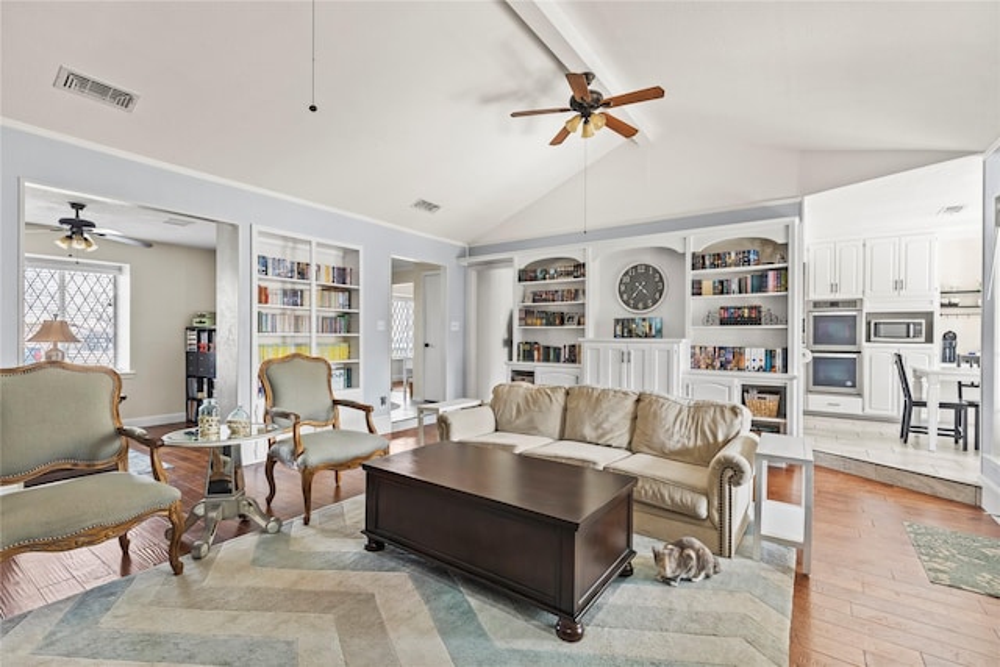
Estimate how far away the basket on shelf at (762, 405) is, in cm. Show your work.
Endpoints: (745, 404), (779, 404)
Actual size ≈ 34.0 cm
Apparent size = 779 − 745 = 34 px
Focal length ≈ 470 px
Depth = focal length × actual size / apparent size = 470 × 34.0 / 34 = 470.0 cm
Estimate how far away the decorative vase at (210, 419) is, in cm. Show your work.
Endpoints: (209, 397), (209, 440)
Actual size ≈ 24.3 cm
Apparent size = 440 − 397 = 43 px
Depth = focal length × actual size / apparent size = 470 × 24.3 / 43 = 265.6 cm
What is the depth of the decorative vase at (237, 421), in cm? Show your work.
Endpoints: (239, 405), (238, 437)
Actual size ≈ 18.5 cm
Apparent size = √((239 − 238)² + (437 − 405)²) = 32 px
Depth = focal length × actual size / apparent size = 470 × 18.5 / 32 = 271.7 cm
